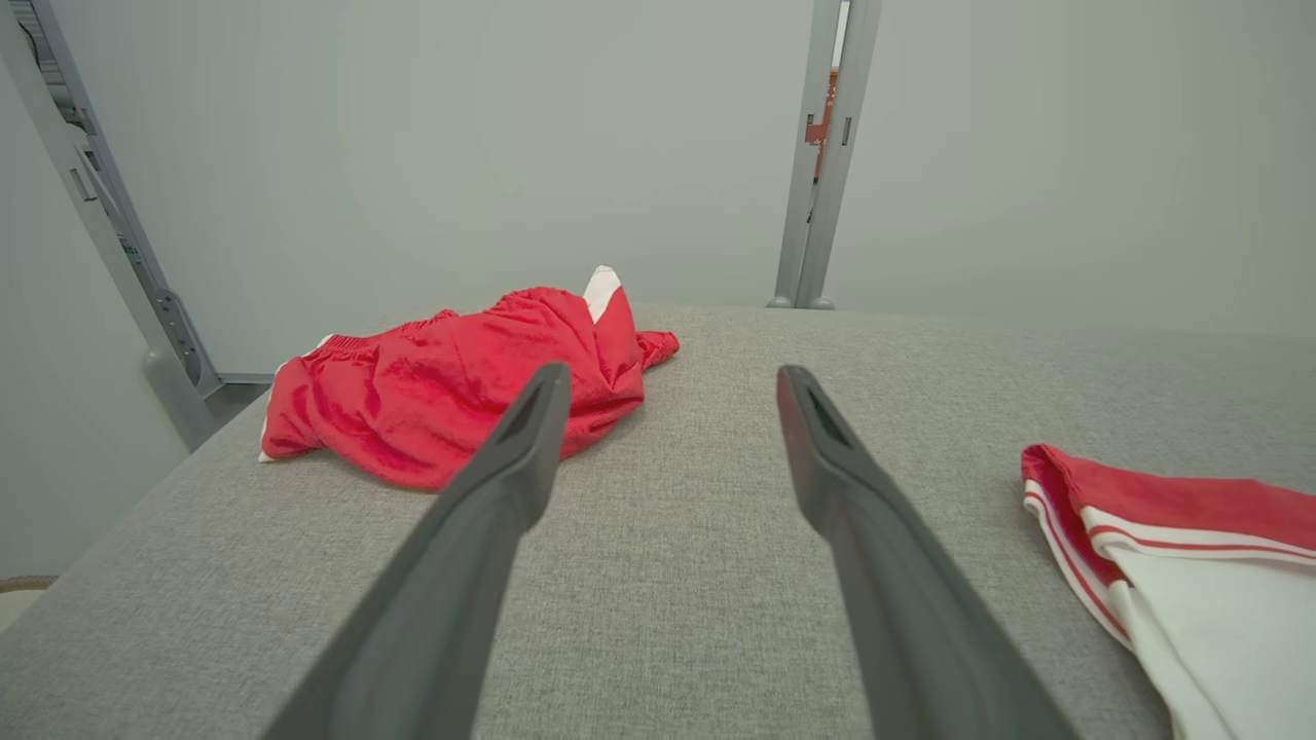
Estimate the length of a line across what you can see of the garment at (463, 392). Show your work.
Real span ≈ 25.5 cm
Opposite edges: (261, 443), (676, 339)
Span in pixels = √((676 − 261)² + (443 − 339)²) = 428 px
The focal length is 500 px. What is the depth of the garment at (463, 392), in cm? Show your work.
Depth = focal length × real span ÷ span in pixels = 500 × 25.5 ÷ 428 = 29.8 cm
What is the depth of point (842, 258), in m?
0.751
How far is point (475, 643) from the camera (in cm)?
6.5
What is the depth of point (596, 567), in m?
0.219
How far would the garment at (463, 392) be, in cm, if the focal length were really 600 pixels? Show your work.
Depth = focal length × real span ÷ span in pixels = 600 × 25.5 ÷ 428 = 35.7 cm
